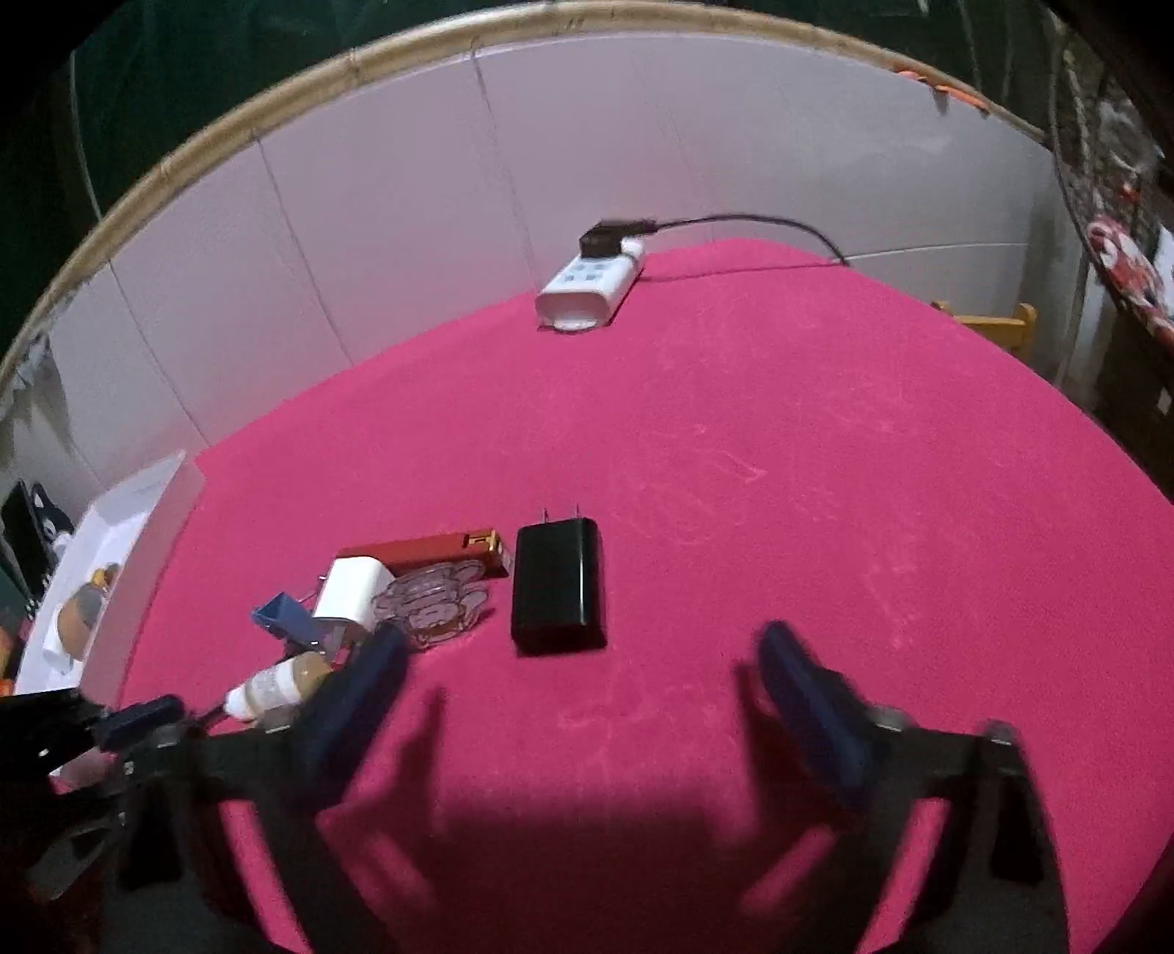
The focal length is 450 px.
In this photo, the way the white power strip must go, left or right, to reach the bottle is left.
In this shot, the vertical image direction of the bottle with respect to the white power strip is down.
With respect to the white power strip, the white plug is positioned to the left in the frame.
